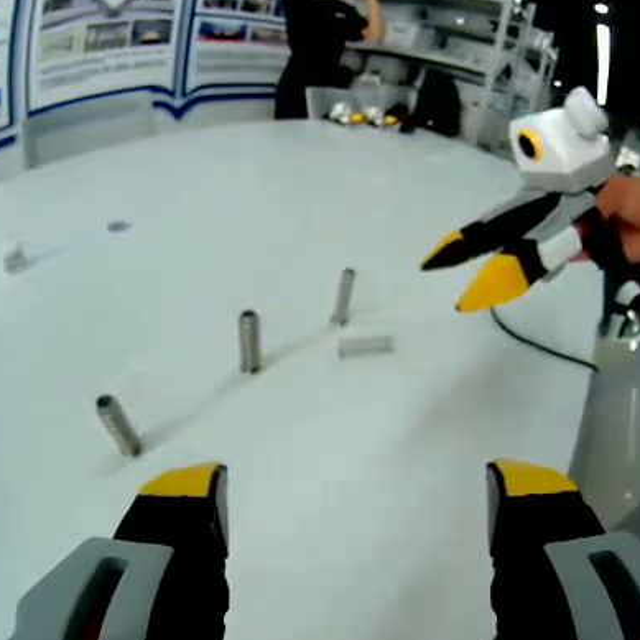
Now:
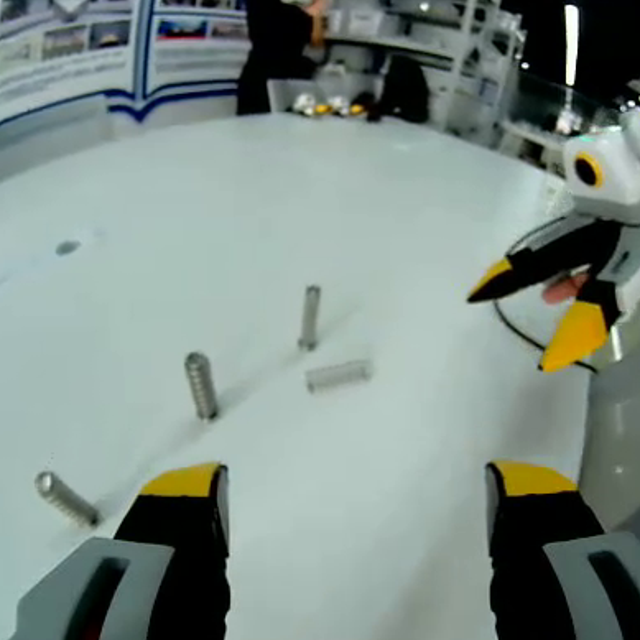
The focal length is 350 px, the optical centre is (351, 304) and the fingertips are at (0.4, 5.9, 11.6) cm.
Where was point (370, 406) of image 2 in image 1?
[392, 378]
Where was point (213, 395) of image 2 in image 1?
[258, 350]
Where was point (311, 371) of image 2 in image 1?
[343, 339]
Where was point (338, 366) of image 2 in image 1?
[366, 338]
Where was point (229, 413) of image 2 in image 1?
[270, 369]
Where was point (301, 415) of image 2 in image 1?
[331, 380]
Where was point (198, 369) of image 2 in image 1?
[250, 324]
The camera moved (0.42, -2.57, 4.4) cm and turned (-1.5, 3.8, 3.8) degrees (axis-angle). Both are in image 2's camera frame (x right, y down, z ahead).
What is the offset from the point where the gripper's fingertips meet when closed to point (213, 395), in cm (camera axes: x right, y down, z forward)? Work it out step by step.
Same point in image 1: (258, 350)
Lens distortion: too large to triangulate
Estimated depth: about 21.3 cm
Right of the camera: about -9.2 cm
Down from the camera: about 6.1 cm
From the fingertips = (right, down, depth) - fingertips = (-9.2, 6.1, 21.3) - (0.4, 5.9, 11.6) = (-9.6, 0.2, 9.7) cm
Would the fingertips close on that exact spot? no
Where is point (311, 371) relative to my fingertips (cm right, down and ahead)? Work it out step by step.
Same point in image 1: (343, 339)
Lens distortion: small
With the camera's turn undone = (343, 339) rotated by (1.5, -3.8, -3.8) degrees = (322, 331)
Disparity in y = 331 - 371 = -40 px
Pixels from centre = 331 - 304 = 27 px
Depth = (focal length * move down - pixels from centre * move ahead) / disparity = (350 * (-2.57) - 27 * 4.4) / (-40) = (-899.5 - 118.8) / (-40) = -1018.3 / (-40) = 25.5 cm
Right of the camera = (x - centre x) * depth / focal length = (311 - 351) * 25.5 / 350 = -2.9 cm
Down from the camera = (y - centre y) * depth / focal length = (371 - 304) * 25.5 / 350 = 4.9 cm
From the fingertips = (right, down, depth) - fingertips = (-2.9, 4.9, 25.5) - (0.4, 5.9, 11.6) = (-3.3, -1.0, 13.9) cm
Would the fingertips close on that exact spot? no
